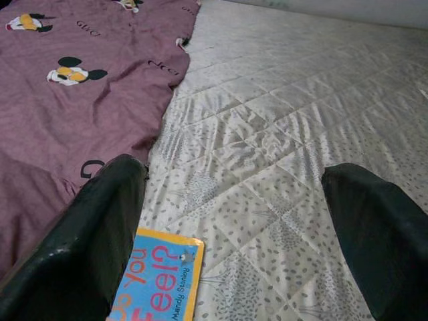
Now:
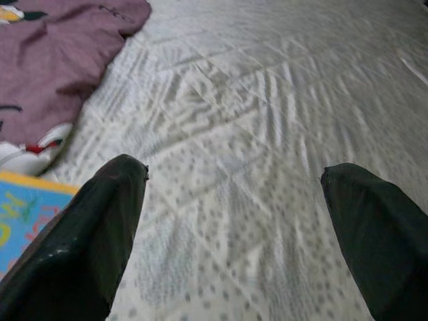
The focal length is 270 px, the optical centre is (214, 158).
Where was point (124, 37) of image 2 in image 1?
[171, 88]
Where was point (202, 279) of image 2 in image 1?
[269, 310]
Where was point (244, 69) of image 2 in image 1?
[278, 112]
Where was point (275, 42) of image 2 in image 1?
[302, 83]
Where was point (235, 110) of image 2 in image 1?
[276, 153]
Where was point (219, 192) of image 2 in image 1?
[272, 231]
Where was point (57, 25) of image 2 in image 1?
[117, 83]
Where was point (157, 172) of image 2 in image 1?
[218, 214]
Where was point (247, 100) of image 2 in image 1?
[285, 143]
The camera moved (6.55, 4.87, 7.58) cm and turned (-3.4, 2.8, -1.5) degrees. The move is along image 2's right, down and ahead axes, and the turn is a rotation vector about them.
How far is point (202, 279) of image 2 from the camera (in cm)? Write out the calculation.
Same point in image 1: (269, 310)
Lens distortion: small
With the camera's turn undone = (269, 310) rotated by (3.4, -2.8, 1.5) degrees = (250, 290)
Parallax in x = 250 - 202 = 48 px
Pixels from centre = 250 - 214 = 36 px
Depth = (focal length * move right - pixels from centre * move ahead) / parallax = (270 * 6.55 - 36 * 7.58) / 48 = (1768.5 - 272.88) / 48 = 1495.62 / 48 = 31.2 cm
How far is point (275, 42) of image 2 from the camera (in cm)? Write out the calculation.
Same point in image 1: (302, 83)
Lens distortion: small
With the camera's turn undone = (302, 83) rotated by (3.4, -2.8, 1.5) degrees = (291, 69)
Parallax in y = 69 - 42 = 27 px
Pixels from centre = 69 - 158 = -89 px
Depth = (focal length * move down - pixels from centre * move ahead) / parallax = (270 * 4.87 - (-89) * 7.58) / 27 = (1314.9 - (-674.62)) / 27 = 1989.52 / 27 = 73.7 cm
